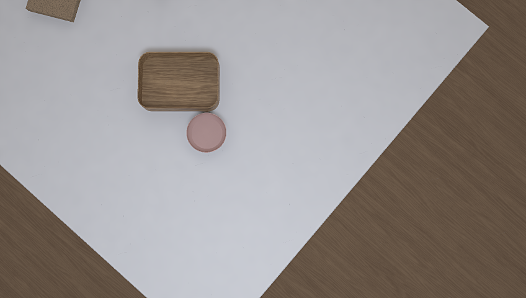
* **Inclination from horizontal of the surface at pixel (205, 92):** 0°
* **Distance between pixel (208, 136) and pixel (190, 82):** 12.4 centimetres
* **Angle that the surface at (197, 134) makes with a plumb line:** 90°
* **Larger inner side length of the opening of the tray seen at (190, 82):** 16.4 centimetres
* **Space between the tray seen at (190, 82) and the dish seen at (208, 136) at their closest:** 0.6 centimetres
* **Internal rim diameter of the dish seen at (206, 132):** 8.2 centimetres
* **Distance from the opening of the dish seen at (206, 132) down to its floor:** 1.3 centimetres
